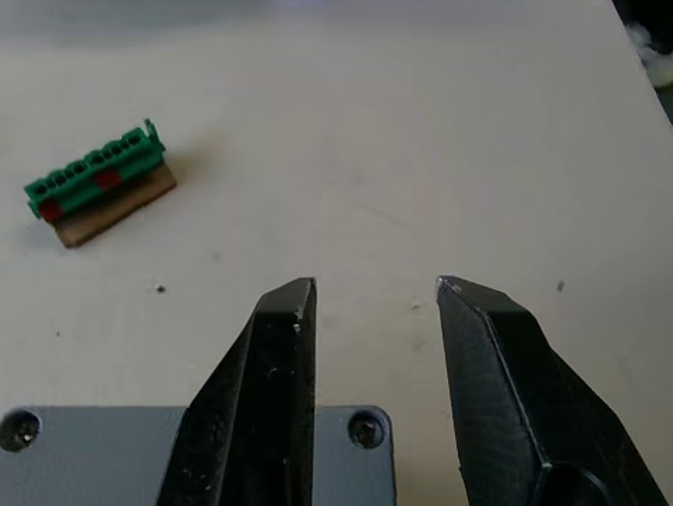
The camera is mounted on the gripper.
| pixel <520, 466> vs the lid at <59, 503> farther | the lid at <59, 503> |
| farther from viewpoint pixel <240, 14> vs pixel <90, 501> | pixel <240, 14> |
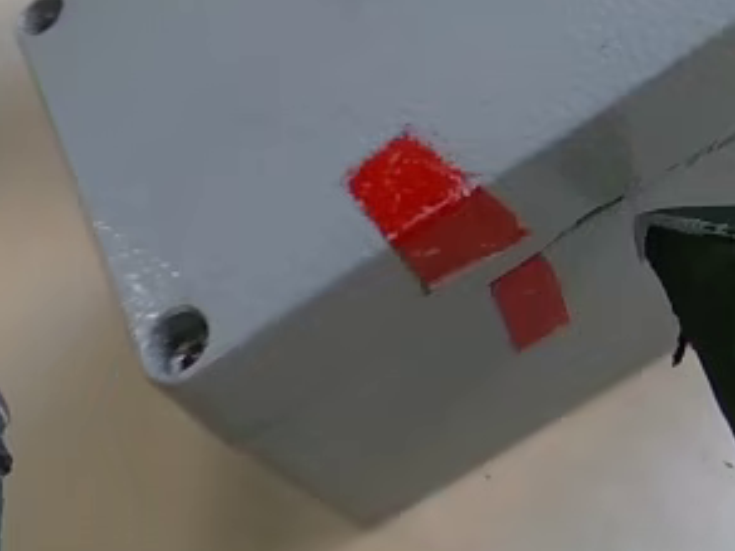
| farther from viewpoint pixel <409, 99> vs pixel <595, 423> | pixel <595, 423> |
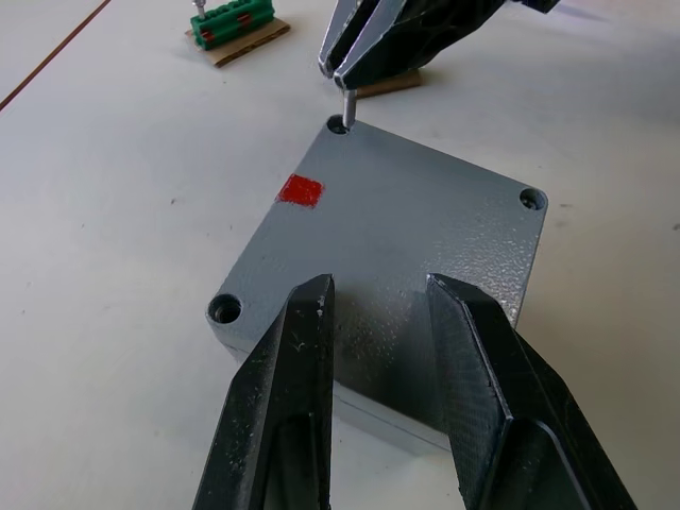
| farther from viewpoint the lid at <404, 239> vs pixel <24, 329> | pixel <24, 329> |
